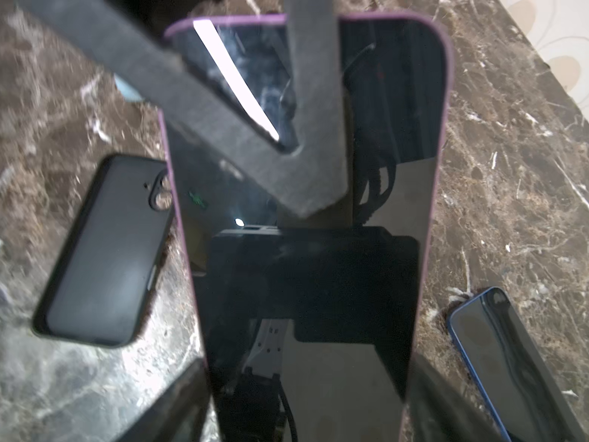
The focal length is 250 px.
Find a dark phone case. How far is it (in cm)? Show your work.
Pixel: (101, 281)
Endpoints: (68, 236), (156, 267)
Size in the image = √((156 - 68)² + (267 - 236)²) = 93 px
True size ≈ 7.6 cm
Distance from the camera = focal length × true size / size in the image = 250 × 7.6 / 93 = 20.4 cm
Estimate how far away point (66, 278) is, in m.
0.20
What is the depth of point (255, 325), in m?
0.08
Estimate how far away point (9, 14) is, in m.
0.26
